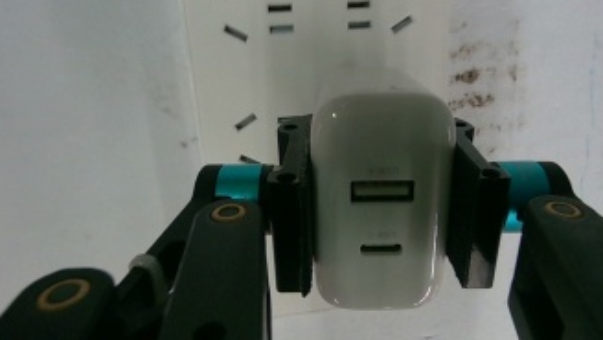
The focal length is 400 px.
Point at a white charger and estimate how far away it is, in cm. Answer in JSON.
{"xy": [383, 124], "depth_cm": 8.3}
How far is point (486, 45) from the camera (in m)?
0.167
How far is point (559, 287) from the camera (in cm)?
6.0
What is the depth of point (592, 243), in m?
0.064
